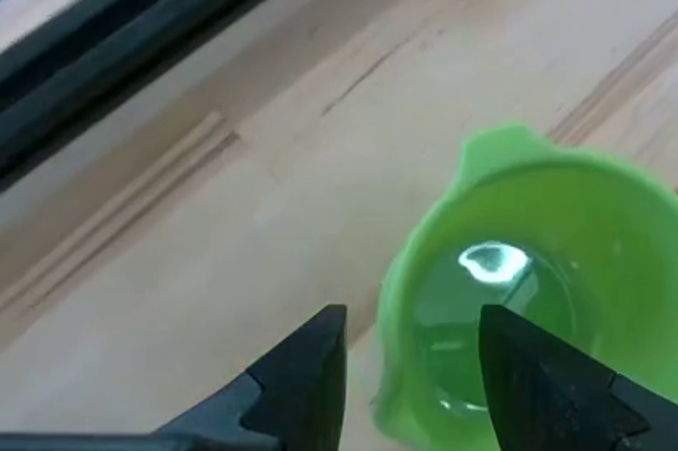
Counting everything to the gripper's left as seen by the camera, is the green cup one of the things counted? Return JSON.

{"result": "no"}

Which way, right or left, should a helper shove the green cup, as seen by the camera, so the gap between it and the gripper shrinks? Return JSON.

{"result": "left"}

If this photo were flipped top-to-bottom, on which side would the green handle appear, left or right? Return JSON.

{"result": "right"}

